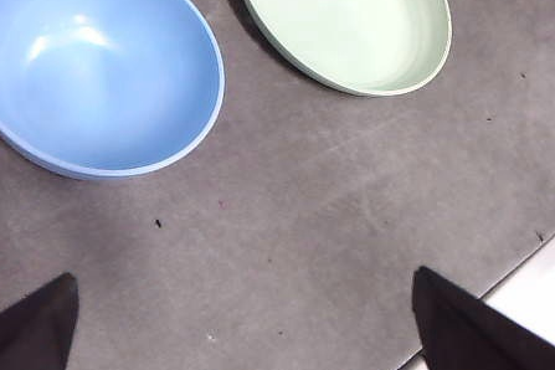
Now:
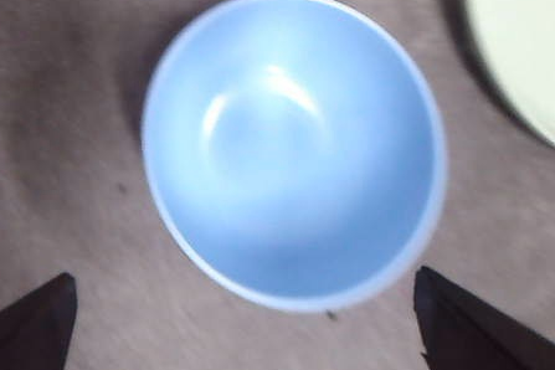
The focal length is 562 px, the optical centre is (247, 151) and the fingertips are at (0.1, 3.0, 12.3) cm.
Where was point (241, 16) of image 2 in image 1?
out of view
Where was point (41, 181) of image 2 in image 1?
out of view
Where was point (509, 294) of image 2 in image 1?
[307, 198]
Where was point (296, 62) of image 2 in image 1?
[98, 12]
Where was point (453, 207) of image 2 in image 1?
[254, 135]
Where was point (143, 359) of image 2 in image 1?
out of view
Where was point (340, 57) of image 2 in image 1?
[135, 6]
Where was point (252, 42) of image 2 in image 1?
out of view
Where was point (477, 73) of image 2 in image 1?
[260, 38]
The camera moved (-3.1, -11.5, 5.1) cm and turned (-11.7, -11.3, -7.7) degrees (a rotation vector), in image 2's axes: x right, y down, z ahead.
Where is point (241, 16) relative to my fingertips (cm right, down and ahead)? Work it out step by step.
Same point in image 1: out of view, so can't triangulate
Estimated depth ~ 25.6 cm
Right of the camera = (x - centre x) * depth / focal length = (241 - 247) * 25.6 / 562 = -0.3 cm
Down from the camera = (y - centre y) * depth / focal length = (16 - 151) * 25.6 / 562 = -6.1 cm
Offset = (right, down, depth) - fingertips = (-0.3, -6.1, 25.6) - (0.1, 3.0, 12.3) = (-0.4, -9.1, 13.3) cm
Between the fingers? no
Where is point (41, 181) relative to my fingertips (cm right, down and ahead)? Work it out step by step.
Same point in image 1: out of view, so can't triangulate
Estimated depth ~ 26.9 cm
Right of the camera = (x - centre x) * depth / focal length = (41 - 247) * 26.9 / 562 = -9.9 cm
Down from the camera = (y - centre y) * depth / focal length = (181 - 151) * 26.9 / 562 = 1.4 cm
Offset = (right, down, depth) - fingertips = (-9.9, 1.4, 26.9) - (0.1, 3.0, 12.3) = (-10.0, -1.6, 14.6) cm
Between the fingers? no
